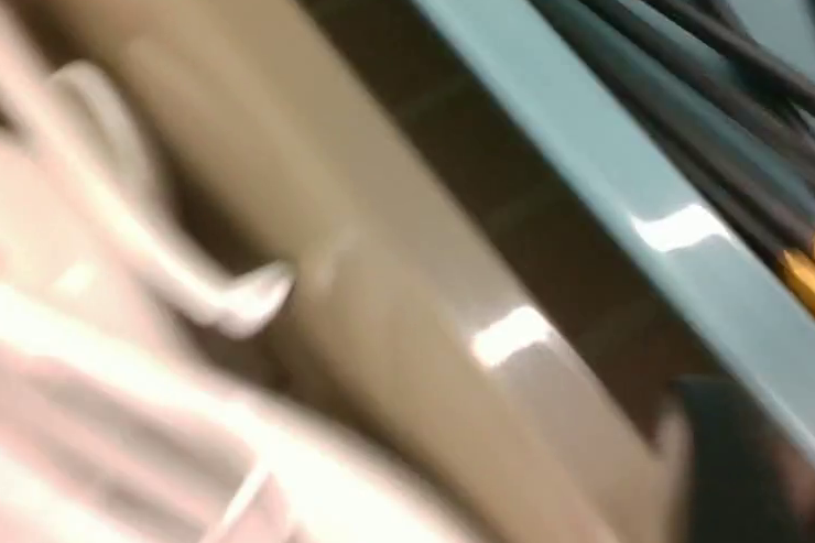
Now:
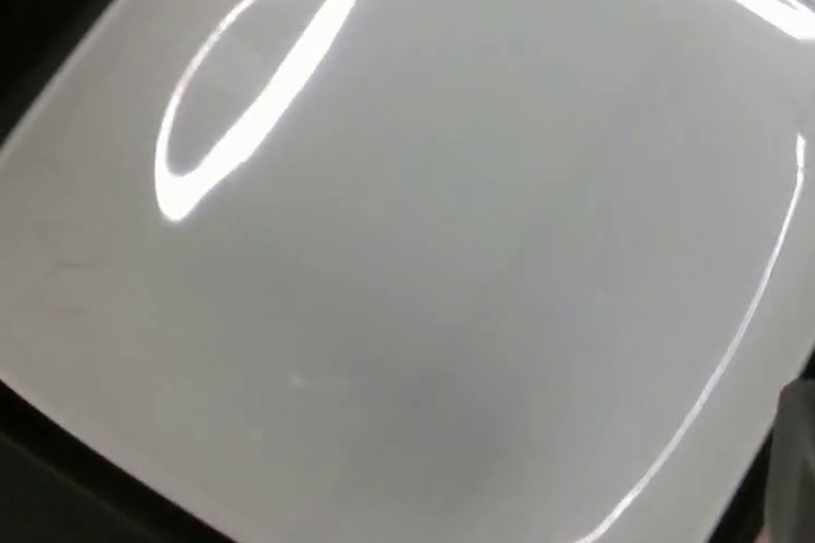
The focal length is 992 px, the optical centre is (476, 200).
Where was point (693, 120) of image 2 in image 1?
out of view
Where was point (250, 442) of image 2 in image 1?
out of view
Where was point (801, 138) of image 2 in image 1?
out of view
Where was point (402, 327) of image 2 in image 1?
out of view
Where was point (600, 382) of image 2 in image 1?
out of view
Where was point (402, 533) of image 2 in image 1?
out of view
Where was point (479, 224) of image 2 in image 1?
out of view
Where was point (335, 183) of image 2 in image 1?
out of view
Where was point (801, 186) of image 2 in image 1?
out of view
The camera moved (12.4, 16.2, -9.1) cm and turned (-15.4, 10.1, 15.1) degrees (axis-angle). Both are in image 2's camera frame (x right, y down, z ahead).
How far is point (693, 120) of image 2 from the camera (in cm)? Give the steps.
Match in image 1: out of view, so can't triangulate
Depth: about 33.1 cm
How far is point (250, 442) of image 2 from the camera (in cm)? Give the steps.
Match in image 1: out of view, so can't triangulate
Depth: about 28.9 cm
